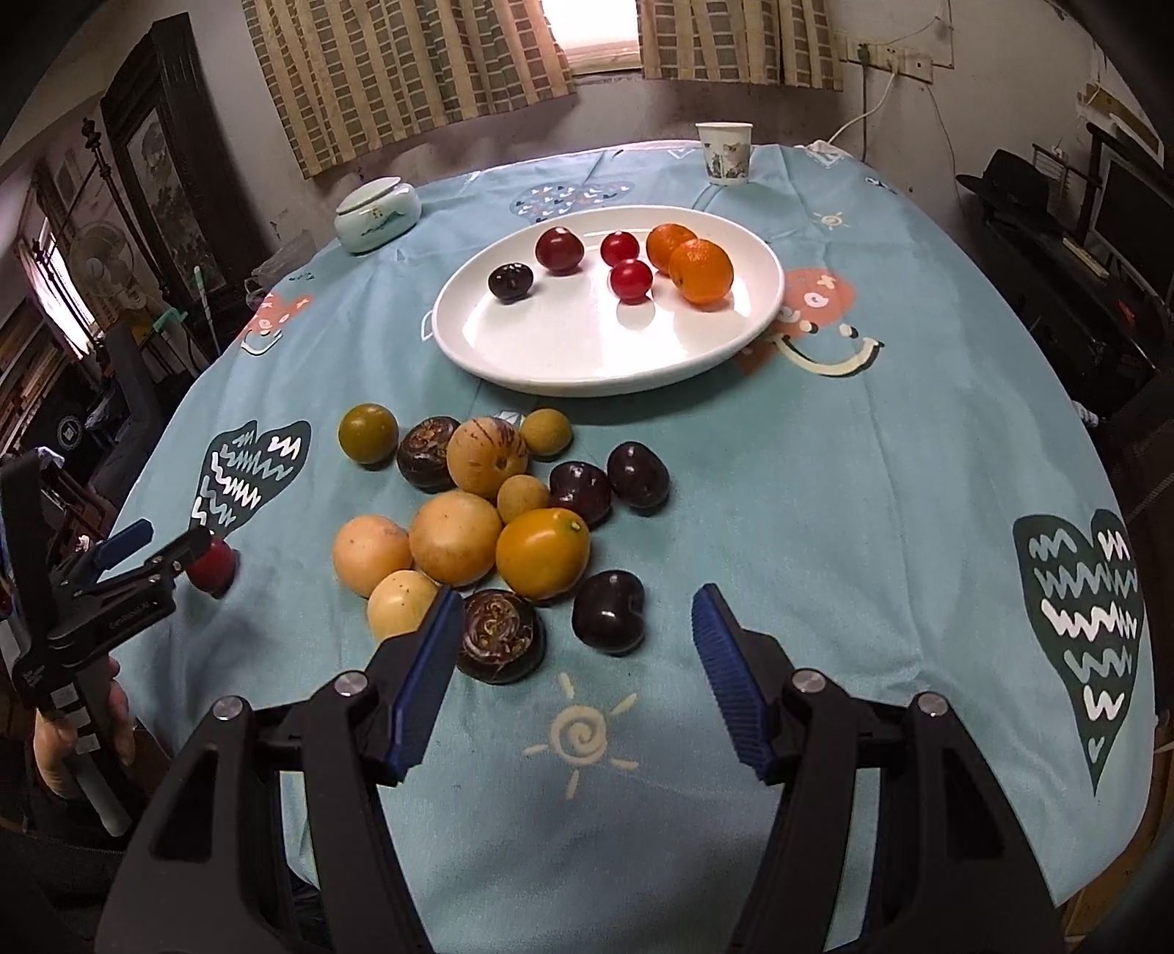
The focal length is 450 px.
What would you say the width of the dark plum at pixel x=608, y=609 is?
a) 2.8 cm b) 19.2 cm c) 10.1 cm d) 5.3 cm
a
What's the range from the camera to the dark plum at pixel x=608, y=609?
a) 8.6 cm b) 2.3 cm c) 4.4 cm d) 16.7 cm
d
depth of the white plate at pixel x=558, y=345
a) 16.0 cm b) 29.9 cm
b
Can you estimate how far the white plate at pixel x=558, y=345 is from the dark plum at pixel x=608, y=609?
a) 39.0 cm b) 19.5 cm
b
